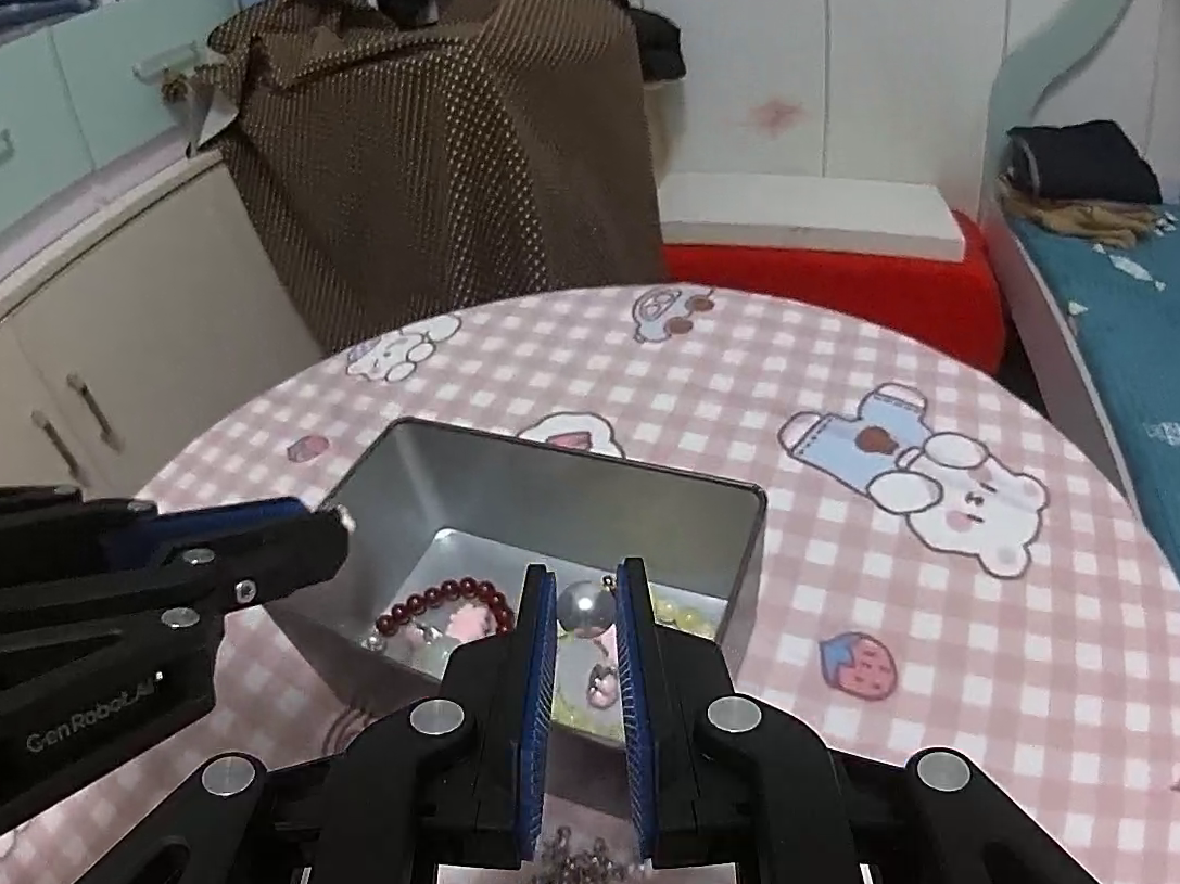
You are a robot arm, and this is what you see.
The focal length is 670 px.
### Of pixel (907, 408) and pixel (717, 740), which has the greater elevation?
It's pixel (717, 740).

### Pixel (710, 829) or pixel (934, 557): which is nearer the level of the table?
Pixel (934, 557) is lower.

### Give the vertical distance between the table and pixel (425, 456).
It's 51 mm up.

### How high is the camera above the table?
It's 221 mm up.

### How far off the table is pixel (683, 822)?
Its height is 146 mm.

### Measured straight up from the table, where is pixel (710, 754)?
Its height is 142 mm.

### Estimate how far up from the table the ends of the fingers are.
The tips are 110 mm up.

